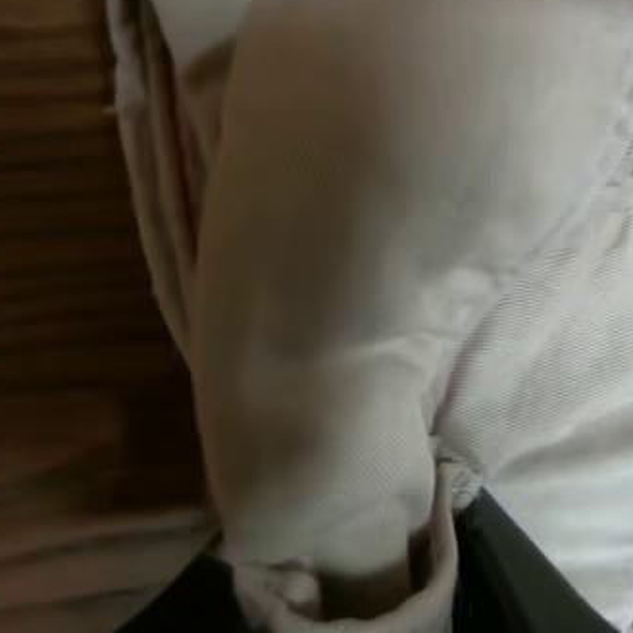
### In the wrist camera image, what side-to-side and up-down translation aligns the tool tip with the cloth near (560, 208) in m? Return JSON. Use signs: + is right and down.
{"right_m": 0.029, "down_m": -0.041}

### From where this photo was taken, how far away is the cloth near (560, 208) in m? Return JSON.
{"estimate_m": 0.097}

